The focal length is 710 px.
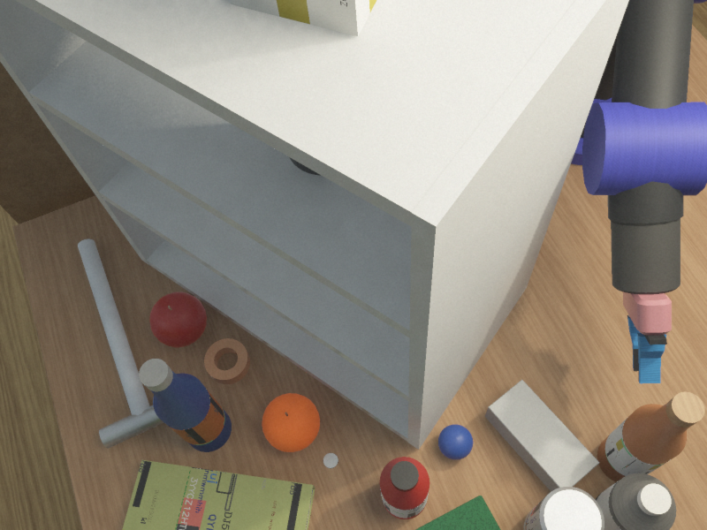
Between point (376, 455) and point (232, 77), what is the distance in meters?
0.579

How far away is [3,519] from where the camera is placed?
1.765m

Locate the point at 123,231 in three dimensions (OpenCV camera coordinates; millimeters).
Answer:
(-314, -45, 971)

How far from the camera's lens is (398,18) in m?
0.476

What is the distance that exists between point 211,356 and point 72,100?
39.1cm

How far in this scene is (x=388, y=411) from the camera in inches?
35.77

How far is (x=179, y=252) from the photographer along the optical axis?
103.5cm

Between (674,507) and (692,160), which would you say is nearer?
(692,160)

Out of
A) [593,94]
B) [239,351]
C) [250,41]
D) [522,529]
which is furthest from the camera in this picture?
[239,351]

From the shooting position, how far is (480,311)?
726mm

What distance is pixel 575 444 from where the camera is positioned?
0.847 m

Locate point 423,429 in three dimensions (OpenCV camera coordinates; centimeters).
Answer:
(8.3, 19.4, 83.7)

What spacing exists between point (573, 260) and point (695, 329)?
7.09 inches

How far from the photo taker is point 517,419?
86.6cm

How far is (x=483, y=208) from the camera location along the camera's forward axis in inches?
19.02

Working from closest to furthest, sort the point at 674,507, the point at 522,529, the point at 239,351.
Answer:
the point at 674,507, the point at 522,529, the point at 239,351

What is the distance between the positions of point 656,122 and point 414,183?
0.380 meters

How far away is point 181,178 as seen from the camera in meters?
0.650

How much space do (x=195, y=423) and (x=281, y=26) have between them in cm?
49.2

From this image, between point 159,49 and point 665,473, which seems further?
point 665,473

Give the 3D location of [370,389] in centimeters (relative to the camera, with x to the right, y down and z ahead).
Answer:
(2.2, 16.2, 92.3)

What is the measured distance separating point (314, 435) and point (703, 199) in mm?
656
